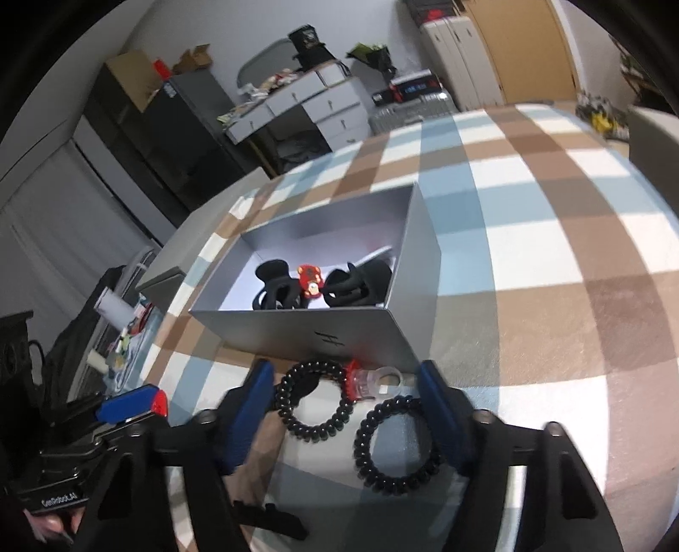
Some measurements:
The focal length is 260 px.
Prompt: Where along the depth axis is the surface at (253,511), counting from the camera? Measure in cm. Reply in plain English.
Response: The z-distance from the camera to the surface at (253,511) is 11.7 cm.

Prompt: 13 cm — is the surface at (256,355) closer than that to the camera? Yes or no?
Response: no

Prompt: How far does the camera sit from the surface at (223,466)? Measure in cm. Reply in plain English.
Response: The range from the camera to the surface at (223,466) is 6.2 cm.

Prompt: What is the depth value of the surface at (315,263)? Measure in cm. Reply in plain English.
Response: The depth of the surface at (315,263) is 24.3 cm.

